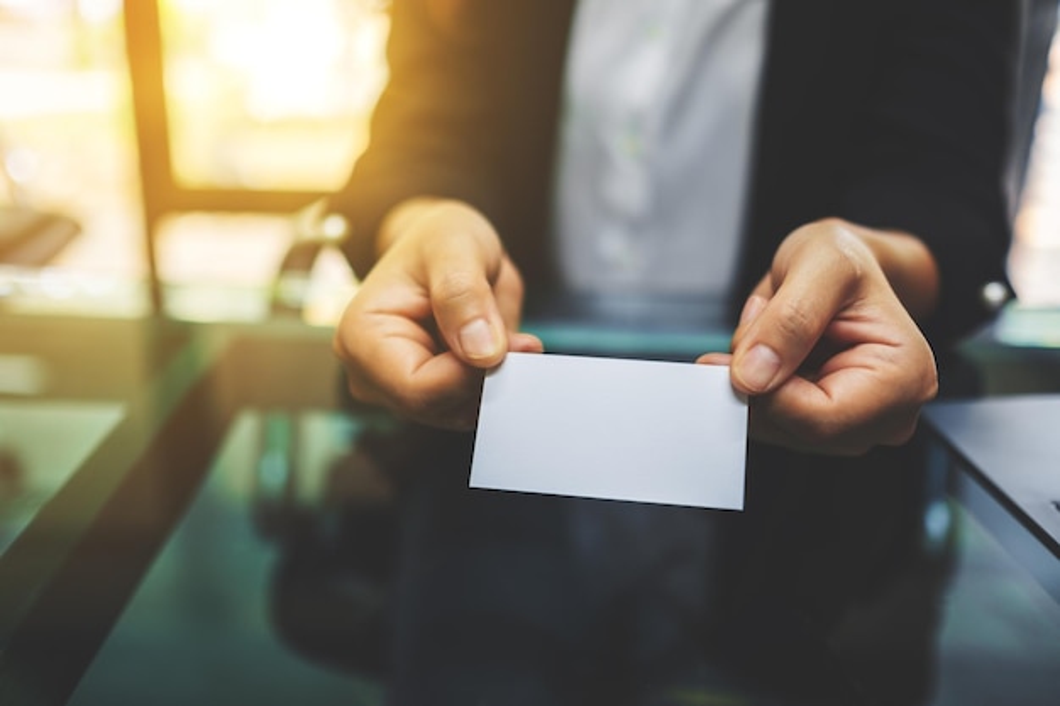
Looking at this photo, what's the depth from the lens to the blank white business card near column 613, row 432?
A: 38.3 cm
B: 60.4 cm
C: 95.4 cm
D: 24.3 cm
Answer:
A
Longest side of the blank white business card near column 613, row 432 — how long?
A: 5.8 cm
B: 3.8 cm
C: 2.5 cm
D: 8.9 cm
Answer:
D
